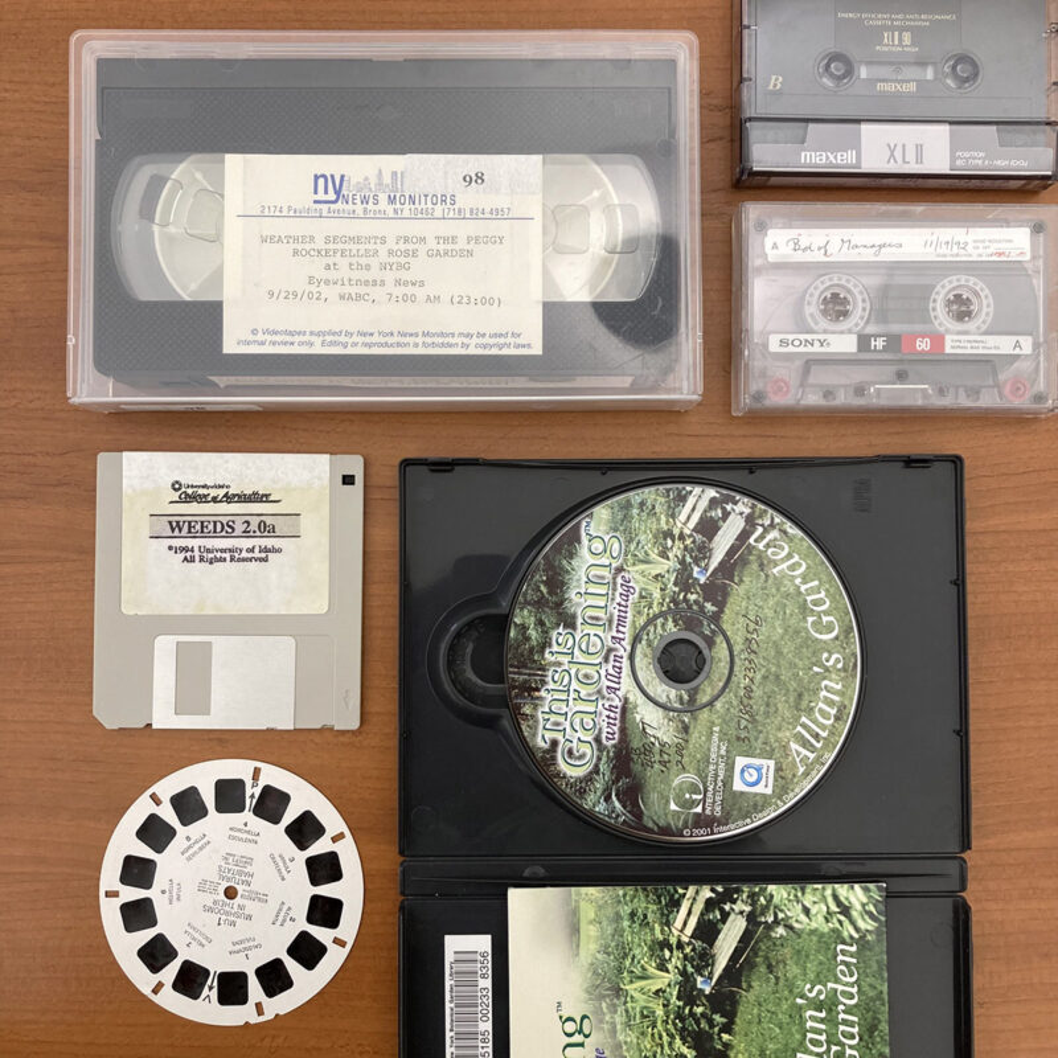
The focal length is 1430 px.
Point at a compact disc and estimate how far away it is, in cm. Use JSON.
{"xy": [683, 663], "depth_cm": 47.9}
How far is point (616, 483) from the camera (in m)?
0.495
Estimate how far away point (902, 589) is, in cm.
49.2
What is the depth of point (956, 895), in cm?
48.6
